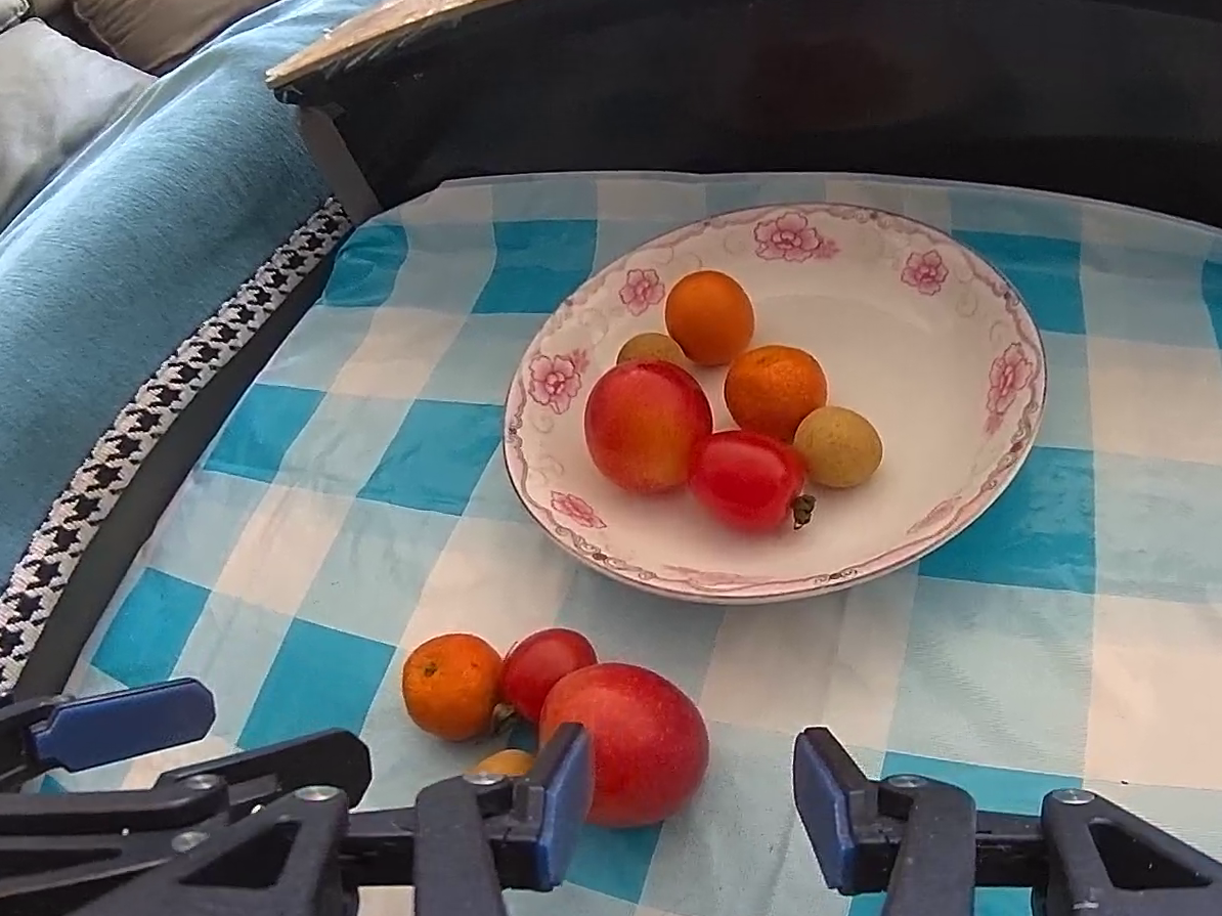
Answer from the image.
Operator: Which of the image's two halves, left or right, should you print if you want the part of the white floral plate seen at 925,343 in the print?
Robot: right
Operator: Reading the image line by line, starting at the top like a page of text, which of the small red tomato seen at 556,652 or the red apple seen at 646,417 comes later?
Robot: the small red tomato
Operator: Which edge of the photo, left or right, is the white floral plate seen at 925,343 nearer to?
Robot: right
